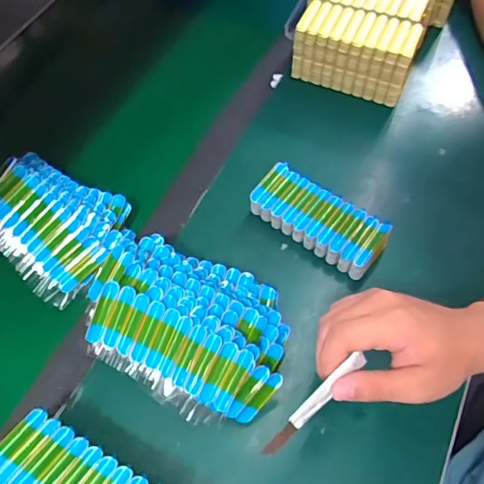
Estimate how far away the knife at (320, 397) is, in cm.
33.7
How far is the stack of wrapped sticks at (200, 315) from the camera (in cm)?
46.3
